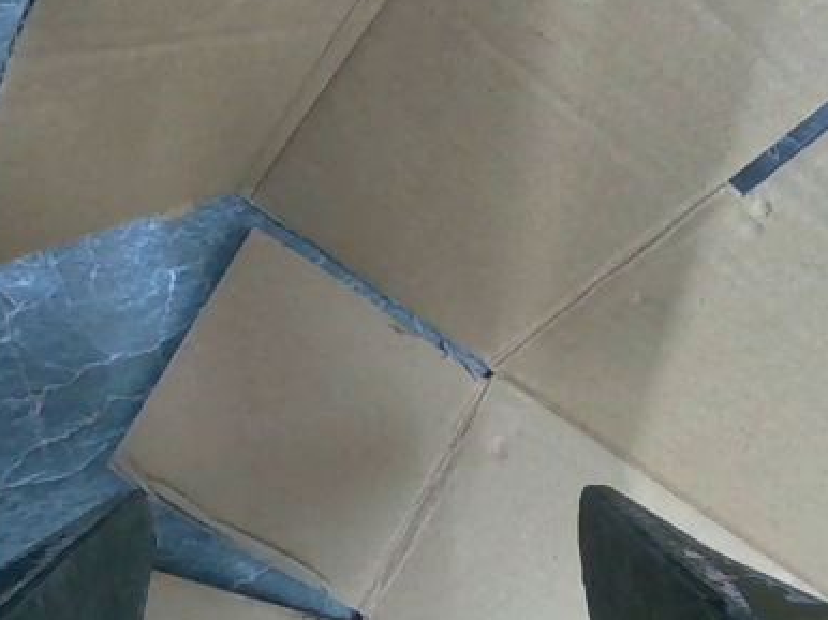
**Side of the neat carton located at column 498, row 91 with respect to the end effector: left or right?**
right

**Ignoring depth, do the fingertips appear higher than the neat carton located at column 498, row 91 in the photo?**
no

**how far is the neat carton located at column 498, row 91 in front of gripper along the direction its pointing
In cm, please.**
6.8 cm

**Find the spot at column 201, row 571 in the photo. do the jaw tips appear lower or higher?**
higher

